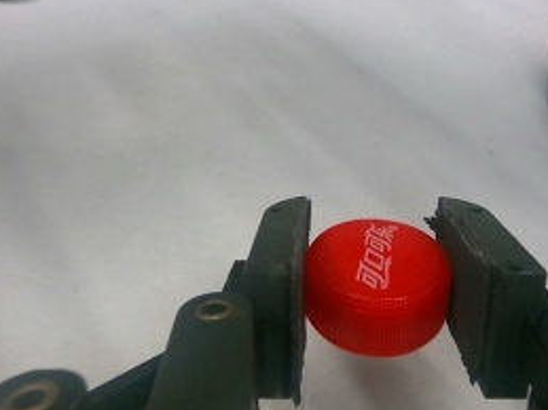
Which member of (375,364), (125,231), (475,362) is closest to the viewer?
(475,362)

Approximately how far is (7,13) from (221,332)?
0.260 m

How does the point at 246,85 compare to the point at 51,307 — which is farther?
the point at 246,85

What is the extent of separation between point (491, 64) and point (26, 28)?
22.3 cm

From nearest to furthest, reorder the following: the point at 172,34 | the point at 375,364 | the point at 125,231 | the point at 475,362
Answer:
the point at 475,362 < the point at 375,364 < the point at 125,231 < the point at 172,34

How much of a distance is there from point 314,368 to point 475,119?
0.349ft

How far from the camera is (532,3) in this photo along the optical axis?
0.643ft

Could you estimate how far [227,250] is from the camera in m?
0.147

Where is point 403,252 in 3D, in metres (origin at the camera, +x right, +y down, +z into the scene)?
(0.023, 0.008, 0.079)

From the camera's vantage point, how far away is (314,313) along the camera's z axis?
0.081 meters

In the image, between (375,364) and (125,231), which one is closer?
(375,364)

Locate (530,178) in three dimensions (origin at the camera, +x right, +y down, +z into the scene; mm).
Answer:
(85, -9, 143)

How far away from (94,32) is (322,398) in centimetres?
20.4

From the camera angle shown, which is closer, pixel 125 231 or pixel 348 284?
pixel 348 284

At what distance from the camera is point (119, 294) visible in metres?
0.145

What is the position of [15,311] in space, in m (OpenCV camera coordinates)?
(-0.077, 0.032, 0.148)

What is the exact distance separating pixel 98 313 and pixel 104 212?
0.125 ft

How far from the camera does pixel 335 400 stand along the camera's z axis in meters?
0.115

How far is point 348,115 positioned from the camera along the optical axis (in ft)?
0.569

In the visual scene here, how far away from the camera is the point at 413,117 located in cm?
16.7

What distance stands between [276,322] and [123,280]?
8.8 cm

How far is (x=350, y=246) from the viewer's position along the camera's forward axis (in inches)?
3.21

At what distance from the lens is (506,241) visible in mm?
74
